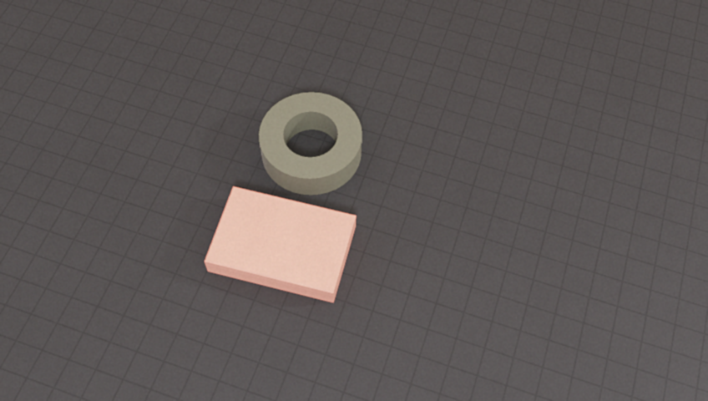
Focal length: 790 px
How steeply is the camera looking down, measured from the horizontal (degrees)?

About 61°.

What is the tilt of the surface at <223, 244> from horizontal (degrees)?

About 0°.

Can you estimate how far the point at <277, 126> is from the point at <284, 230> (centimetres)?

About 6.7 cm.

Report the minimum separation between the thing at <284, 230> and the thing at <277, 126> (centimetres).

About 1.3 cm.

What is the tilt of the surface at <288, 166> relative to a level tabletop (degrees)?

About 0°.

